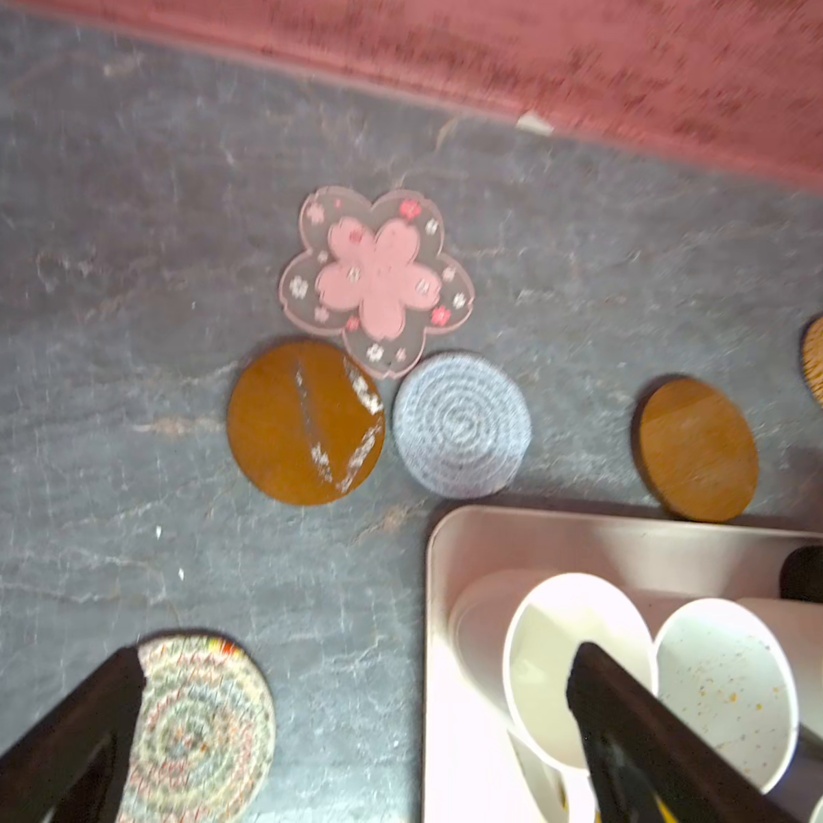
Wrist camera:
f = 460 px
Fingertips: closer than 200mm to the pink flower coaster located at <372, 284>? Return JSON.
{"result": false}
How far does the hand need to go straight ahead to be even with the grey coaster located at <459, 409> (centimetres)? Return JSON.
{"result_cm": 25.2}
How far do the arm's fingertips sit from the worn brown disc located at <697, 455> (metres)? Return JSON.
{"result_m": 0.389}
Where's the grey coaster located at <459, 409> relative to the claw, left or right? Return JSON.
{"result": "right"}
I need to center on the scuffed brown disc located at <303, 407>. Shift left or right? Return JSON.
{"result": "left"}
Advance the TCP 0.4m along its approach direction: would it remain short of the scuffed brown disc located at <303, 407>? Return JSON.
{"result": false}
